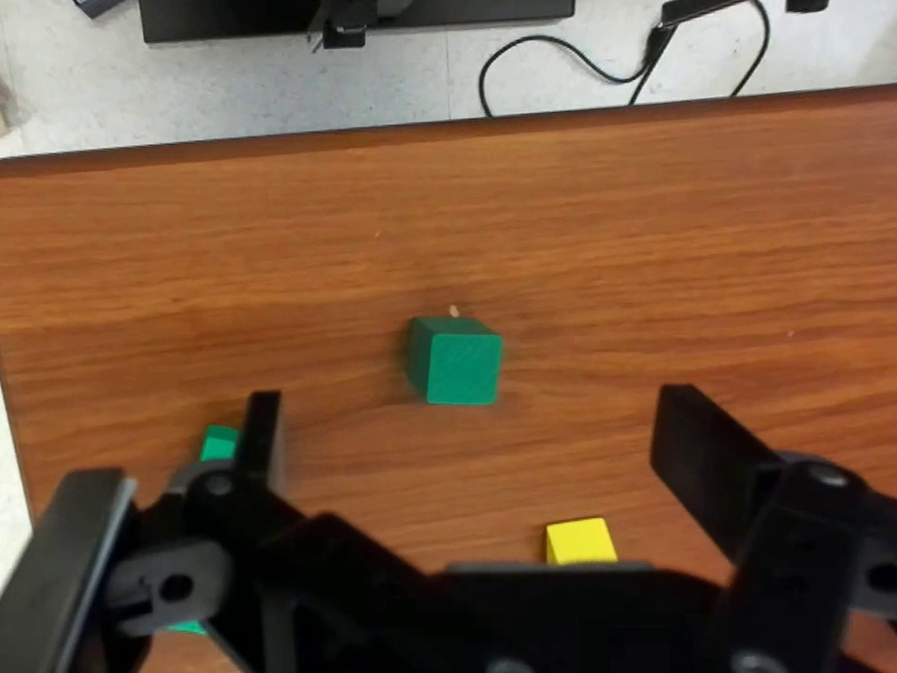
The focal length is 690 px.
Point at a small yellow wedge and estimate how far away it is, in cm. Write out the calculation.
Position in the image: (580, 542)
Edge pixels: (546, 542), (612, 539)
Apparent span = √((612 − 546)² + (542 − 539)²) = 66 px
Real span ≈ 3.2 cm
Depth = focal length × real span / apparent span = 690 × 3.2 / 66 = 33.5 cm
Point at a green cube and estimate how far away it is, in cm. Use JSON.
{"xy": [464, 368], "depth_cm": 27.4}
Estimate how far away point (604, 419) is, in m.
0.33
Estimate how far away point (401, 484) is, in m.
0.32
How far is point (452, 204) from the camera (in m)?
0.29
